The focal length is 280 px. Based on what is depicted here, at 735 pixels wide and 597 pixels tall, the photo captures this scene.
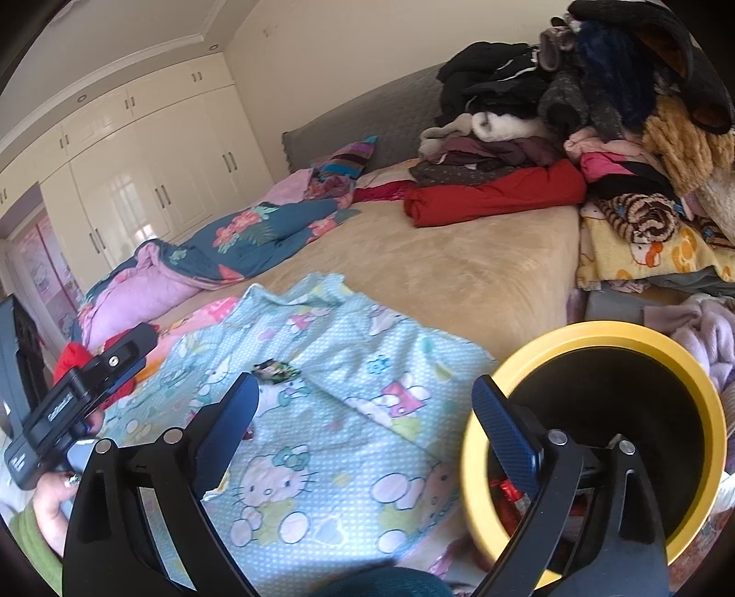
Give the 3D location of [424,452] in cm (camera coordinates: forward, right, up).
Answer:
(24.0, 5.6, -14.5)

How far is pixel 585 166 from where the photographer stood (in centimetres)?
50.0

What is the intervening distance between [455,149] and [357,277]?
1.629 ft

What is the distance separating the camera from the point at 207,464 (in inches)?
2.62

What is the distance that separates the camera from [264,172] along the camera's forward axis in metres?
2.84

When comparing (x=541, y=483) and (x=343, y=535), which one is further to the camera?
(x=343, y=535)

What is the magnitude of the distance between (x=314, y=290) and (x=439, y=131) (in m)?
0.68

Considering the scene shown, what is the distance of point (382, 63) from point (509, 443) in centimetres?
201.0

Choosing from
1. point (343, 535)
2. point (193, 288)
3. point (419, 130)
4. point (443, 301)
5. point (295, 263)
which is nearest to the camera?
point (343, 535)

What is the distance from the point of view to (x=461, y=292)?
429mm

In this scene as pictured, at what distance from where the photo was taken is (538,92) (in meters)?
0.49

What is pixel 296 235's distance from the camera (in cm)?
101.2

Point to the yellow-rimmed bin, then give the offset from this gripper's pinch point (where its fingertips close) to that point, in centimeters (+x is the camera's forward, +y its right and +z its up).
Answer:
[473,450], offset (5.8, 8.4, -8.0)

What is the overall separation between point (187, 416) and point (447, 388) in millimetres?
371

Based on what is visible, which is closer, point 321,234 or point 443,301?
point 443,301

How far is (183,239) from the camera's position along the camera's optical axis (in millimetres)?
2368

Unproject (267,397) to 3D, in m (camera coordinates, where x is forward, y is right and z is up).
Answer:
(0.357, -0.136, -0.132)

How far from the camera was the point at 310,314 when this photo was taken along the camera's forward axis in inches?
20.04
